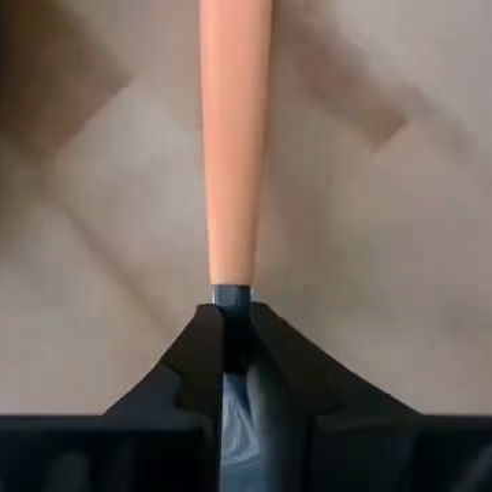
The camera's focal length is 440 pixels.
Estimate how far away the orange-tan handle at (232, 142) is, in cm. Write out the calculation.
True span ≈ 1.4 cm
Edge pixels: (202, 142), (264, 142)
Span in pixels = 264 − 202 = 62 px
Depth = focal length × true span / span in pixels = 440 × 1.4 / 62 = 9.9 cm
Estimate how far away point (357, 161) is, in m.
0.105
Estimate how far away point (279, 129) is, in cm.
10.9
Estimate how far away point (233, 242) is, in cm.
10.0
